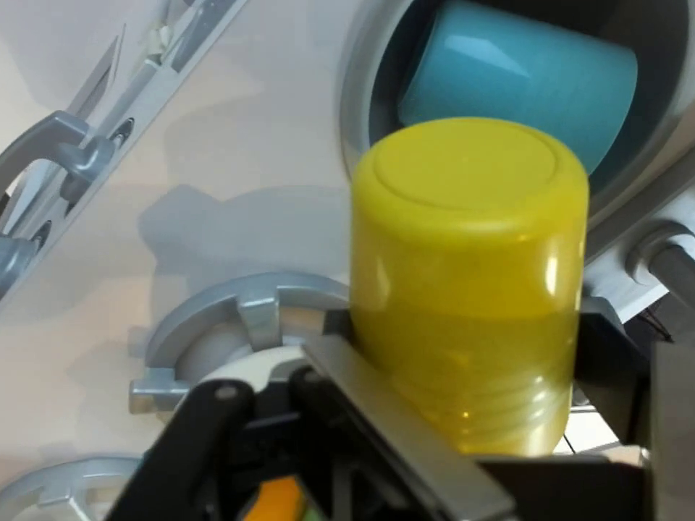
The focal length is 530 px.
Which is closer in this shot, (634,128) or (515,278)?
(515,278)

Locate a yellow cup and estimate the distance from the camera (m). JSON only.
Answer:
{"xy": [469, 239], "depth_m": 0.109}

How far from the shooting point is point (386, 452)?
8.5 centimetres

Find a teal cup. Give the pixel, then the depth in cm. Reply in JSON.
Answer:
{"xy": [523, 83], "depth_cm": 20.9}

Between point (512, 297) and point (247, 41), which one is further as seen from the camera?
point (247, 41)

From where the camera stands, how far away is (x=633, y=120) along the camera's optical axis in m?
0.238

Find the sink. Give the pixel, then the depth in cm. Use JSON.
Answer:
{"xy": [364, 80], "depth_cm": 19.6}

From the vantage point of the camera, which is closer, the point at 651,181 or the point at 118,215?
the point at 118,215

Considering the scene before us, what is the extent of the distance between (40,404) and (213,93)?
18.3 centimetres

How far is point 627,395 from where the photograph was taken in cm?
13.1

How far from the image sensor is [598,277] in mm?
274

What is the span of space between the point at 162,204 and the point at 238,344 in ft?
0.244

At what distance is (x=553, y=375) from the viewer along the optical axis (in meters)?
0.132

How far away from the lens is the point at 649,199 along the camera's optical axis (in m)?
0.261

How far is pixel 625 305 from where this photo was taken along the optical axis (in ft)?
0.946

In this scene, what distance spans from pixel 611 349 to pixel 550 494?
6.9cm

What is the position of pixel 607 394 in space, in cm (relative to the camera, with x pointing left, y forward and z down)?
(-7.0, 14.0, 3.6)

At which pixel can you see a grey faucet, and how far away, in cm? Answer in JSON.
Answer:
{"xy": [690, 189], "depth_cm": 25.4}

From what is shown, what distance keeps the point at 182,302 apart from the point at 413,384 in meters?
0.146

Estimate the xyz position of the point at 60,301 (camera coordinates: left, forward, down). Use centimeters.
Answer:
(12.2, 23.0, 1.7)

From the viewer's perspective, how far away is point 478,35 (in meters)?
0.200
